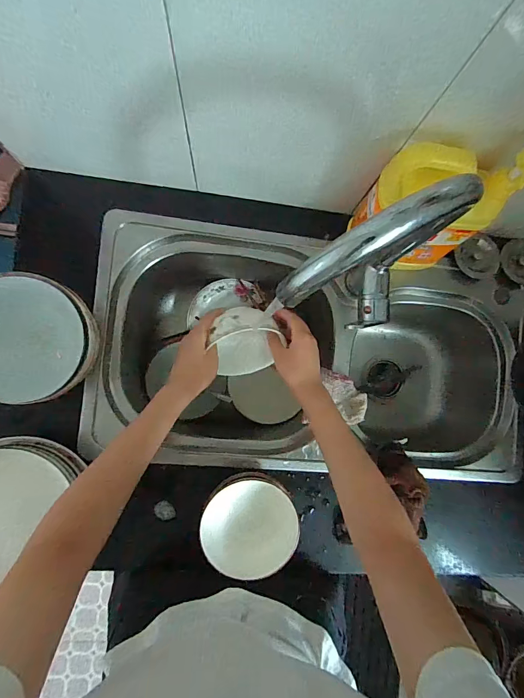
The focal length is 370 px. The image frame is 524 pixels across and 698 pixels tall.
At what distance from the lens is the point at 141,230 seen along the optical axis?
584 millimetres

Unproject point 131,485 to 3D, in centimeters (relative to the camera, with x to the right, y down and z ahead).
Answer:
(-14.8, 15.7, 42.2)

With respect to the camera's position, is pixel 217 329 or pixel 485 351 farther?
pixel 485 351

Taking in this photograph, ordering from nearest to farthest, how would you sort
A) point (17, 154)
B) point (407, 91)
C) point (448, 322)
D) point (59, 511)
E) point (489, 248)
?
point (59, 511) → point (407, 91) → point (17, 154) → point (489, 248) → point (448, 322)

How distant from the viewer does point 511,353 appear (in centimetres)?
62.0

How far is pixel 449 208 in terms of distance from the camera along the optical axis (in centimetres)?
25.5

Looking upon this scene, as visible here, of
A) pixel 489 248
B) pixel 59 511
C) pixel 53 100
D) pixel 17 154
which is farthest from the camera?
pixel 489 248

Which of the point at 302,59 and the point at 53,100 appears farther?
the point at 53,100

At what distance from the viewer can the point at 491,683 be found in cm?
23.4

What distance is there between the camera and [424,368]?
0.76 metres

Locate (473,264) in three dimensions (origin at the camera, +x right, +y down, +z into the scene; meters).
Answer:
(0.366, -0.145, 0.617)

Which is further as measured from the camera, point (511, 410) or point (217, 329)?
point (511, 410)

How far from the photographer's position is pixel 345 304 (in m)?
0.60

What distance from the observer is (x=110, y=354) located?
0.57 metres

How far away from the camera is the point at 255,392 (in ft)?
2.31

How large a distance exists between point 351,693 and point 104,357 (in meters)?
0.49

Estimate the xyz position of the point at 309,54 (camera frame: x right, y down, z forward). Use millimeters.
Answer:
(53, -325, 415)

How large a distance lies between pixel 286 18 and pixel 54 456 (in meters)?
0.58

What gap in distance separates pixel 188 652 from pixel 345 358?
16.95 inches

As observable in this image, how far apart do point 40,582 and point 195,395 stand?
0.24 metres

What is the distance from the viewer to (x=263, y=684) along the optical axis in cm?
26.8

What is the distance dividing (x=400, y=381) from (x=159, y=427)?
0.55m

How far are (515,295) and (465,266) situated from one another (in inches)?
4.07
